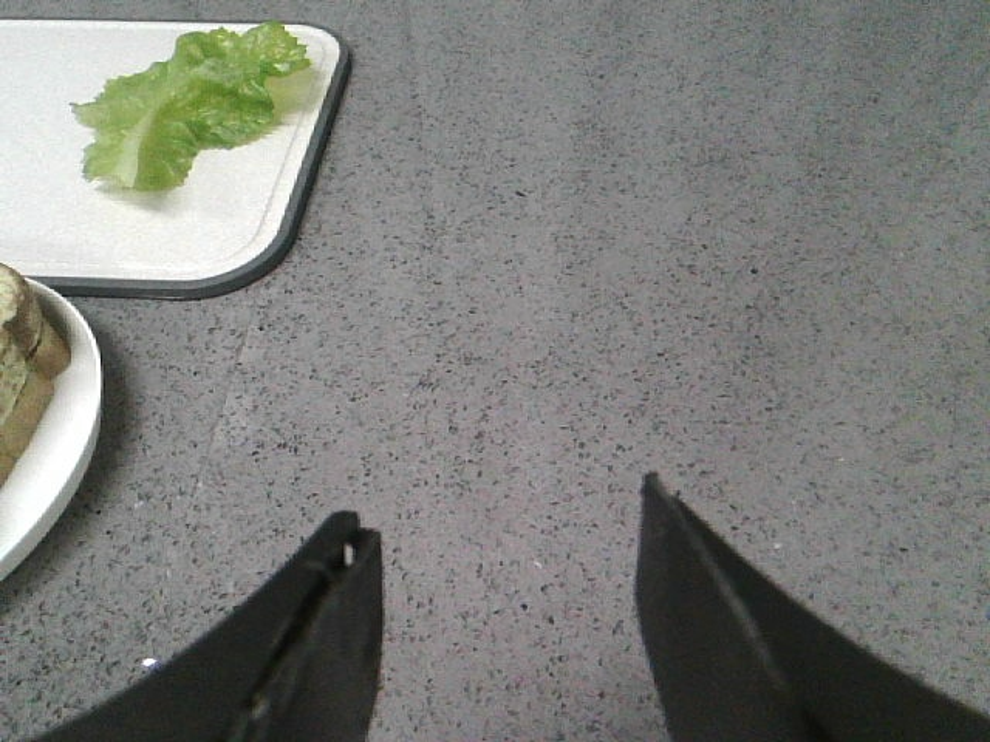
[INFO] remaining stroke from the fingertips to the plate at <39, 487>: 15 cm
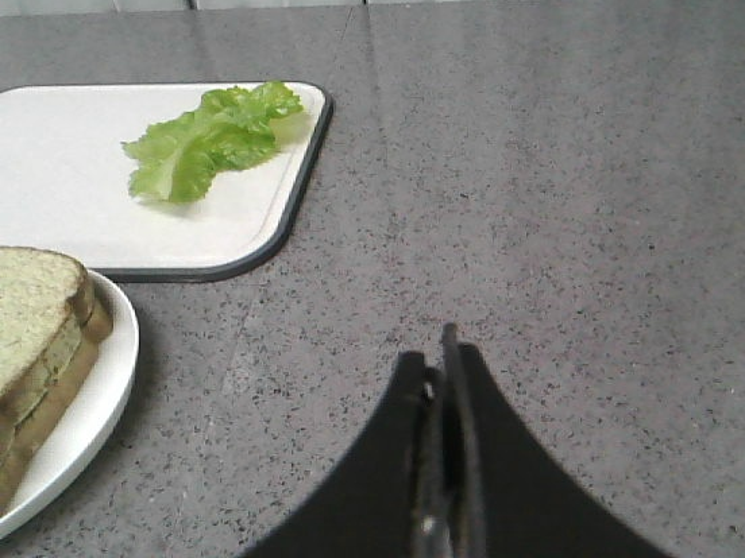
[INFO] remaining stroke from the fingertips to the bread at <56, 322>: 19 cm
